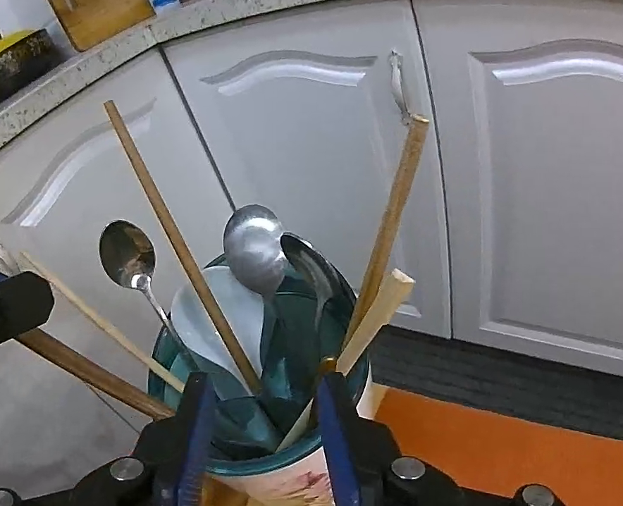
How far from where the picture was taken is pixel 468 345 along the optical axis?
880 millimetres

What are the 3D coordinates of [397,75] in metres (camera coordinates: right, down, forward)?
(0.116, -0.229, 0.522)

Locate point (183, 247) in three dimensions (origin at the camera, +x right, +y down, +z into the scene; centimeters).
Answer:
(-6.6, -0.3, 21.9)

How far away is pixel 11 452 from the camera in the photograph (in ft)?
1.706

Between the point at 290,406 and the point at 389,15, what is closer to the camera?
the point at 290,406

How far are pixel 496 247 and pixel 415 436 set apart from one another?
0.454 meters

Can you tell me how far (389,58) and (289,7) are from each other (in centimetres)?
14.8

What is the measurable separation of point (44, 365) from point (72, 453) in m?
0.189

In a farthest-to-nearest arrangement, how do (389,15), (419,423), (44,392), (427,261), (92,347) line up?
(427,261), (92,347), (44,392), (389,15), (419,423)

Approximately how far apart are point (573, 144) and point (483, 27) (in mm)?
184

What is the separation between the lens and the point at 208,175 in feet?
2.756

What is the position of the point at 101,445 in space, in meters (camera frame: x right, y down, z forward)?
(-0.385, 0.360, 0.684)

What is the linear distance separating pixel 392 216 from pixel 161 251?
0.696 meters

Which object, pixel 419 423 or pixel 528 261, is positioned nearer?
pixel 419 423

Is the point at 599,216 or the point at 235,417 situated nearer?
the point at 235,417

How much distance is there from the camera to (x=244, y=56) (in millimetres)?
626

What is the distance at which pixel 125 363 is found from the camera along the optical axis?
71.8 cm

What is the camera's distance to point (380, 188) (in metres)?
0.692

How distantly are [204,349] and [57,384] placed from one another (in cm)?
52.1

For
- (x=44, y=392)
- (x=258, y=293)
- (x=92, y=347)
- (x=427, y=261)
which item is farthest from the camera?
(x=427, y=261)

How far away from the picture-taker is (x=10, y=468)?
1.697 feet

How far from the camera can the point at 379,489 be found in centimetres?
7.4

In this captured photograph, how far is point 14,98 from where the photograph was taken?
2.386 ft
